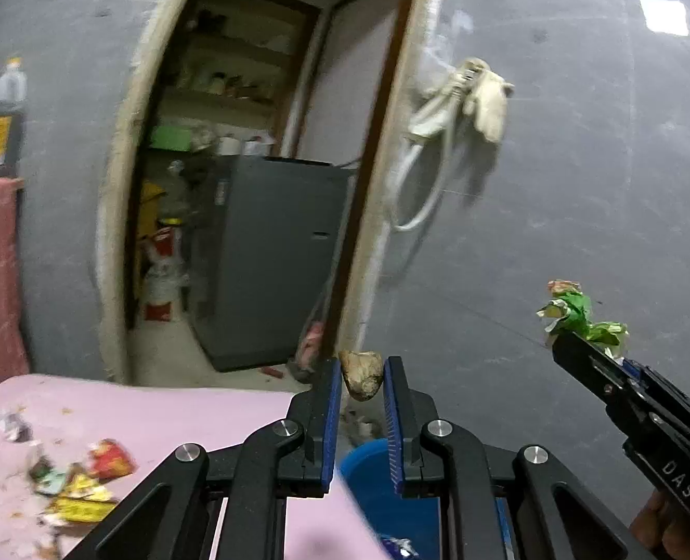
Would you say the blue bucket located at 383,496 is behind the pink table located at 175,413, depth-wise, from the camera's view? yes
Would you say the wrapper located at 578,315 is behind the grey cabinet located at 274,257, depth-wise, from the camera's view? no
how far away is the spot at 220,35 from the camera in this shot 143.6 cm
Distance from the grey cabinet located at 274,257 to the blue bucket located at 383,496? 90.5 cm
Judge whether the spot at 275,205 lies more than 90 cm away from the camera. yes
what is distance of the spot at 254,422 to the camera 33.7 cm
